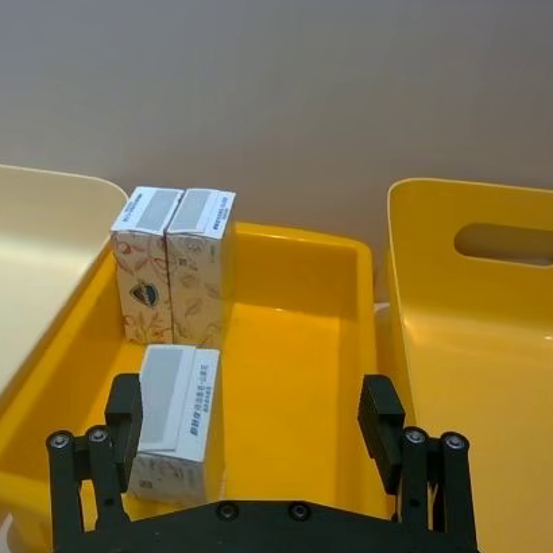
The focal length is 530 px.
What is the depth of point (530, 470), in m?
0.328
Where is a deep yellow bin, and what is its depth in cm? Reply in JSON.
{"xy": [300, 351], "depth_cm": 39.4}
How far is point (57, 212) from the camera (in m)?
0.460
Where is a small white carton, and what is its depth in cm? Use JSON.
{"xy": [140, 224], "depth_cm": 33.6}
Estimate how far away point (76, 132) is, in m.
0.421
